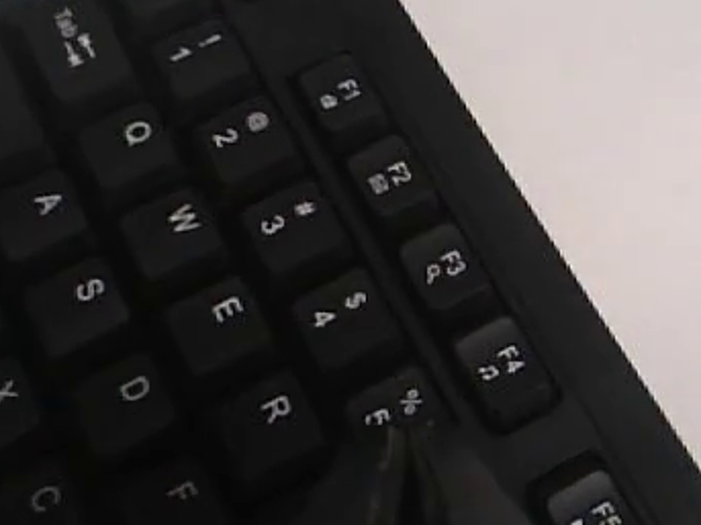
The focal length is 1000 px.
[request] How far away does the surface at x=187, y=372 sit from the point where this was shot?
[a] 31.7 centimeters [b] 58.8 centimeters [c] 109.3 centimeters [d] 17.0 centimeters
[reply] d
[request] The surface at x=575, y=1 further away than the surface at x=76, y=358?
[a] Yes [b] No
[reply] a
[request] Is it the surface at x=352, y=368 or the surface at x=624, y=209 that's farther from the camera?
[a] the surface at x=352, y=368 [b] the surface at x=624, y=209
[reply] b
[request] The surface at x=76, y=358 to the surface at x=187, y=372, how far?
[reply] 1.9 centimeters
[request] At what distance from the camera does the surface at x=234, y=266 appear?
[a] 17.8 centimeters [b] 10.0 centimeters
[reply] a
